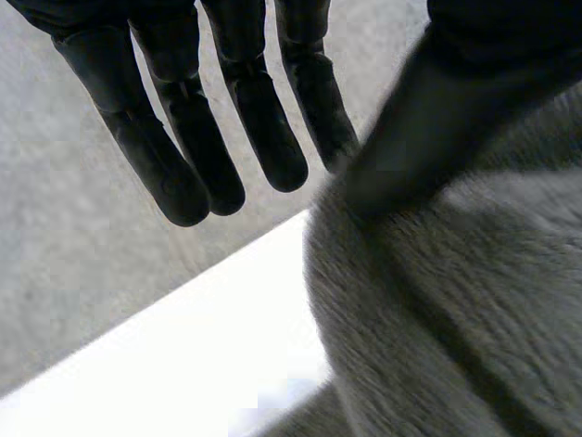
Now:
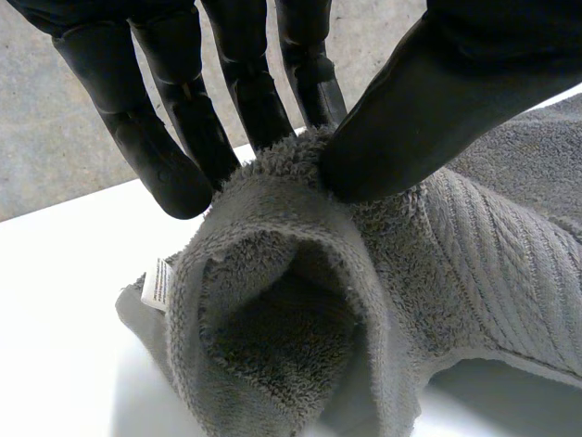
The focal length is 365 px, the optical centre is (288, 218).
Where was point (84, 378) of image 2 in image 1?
out of view
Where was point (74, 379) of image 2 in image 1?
out of view
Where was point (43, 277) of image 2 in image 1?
out of view
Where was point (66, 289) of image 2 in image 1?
out of view
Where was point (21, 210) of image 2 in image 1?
out of view
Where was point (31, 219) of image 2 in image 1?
out of view
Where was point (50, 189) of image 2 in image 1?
out of view
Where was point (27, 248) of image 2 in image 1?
out of view
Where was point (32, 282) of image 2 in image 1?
out of view
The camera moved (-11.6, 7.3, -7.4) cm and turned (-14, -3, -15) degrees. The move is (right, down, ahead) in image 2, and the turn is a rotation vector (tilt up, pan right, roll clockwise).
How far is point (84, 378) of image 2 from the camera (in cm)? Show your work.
Match in image 1: out of view, so can't triangulate
Estimated depth ≈ 21.0 cm
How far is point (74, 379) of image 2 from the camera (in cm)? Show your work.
Match in image 1: out of view, so can't triangulate
Estimated depth ≈ 21.0 cm
